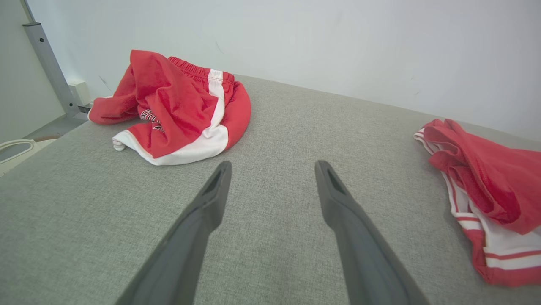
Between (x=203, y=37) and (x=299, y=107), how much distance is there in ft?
1.44

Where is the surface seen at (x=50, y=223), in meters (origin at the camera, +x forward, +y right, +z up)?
(0.161, -0.189, -0.053)

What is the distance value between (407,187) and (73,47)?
3.452 feet

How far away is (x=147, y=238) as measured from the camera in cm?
16.1

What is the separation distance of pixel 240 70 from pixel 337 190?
613mm

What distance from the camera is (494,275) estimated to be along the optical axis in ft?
0.49

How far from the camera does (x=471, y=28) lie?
454 millimetres

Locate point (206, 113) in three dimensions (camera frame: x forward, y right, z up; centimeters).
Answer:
(24.4, -7.9, 5.8)

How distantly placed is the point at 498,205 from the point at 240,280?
234 mm

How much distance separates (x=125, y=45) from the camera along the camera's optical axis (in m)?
0.63

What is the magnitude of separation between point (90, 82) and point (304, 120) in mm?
888

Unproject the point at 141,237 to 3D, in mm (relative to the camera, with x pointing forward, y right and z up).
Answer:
(161, -106, -62)

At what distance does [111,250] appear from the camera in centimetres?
15.1

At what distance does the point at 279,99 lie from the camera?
0.36 m

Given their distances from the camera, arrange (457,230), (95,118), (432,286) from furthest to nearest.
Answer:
(95,118) → (457,230) → (432,286)

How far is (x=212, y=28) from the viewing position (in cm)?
56.3

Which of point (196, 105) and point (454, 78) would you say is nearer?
point (196, 105)

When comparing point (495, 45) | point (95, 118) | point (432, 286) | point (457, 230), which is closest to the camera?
point (432, 286)

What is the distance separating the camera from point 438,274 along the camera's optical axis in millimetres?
160

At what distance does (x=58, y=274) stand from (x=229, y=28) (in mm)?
619

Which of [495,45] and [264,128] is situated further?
[495,45]

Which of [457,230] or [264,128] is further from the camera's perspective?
[264,128]

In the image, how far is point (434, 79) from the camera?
531mm
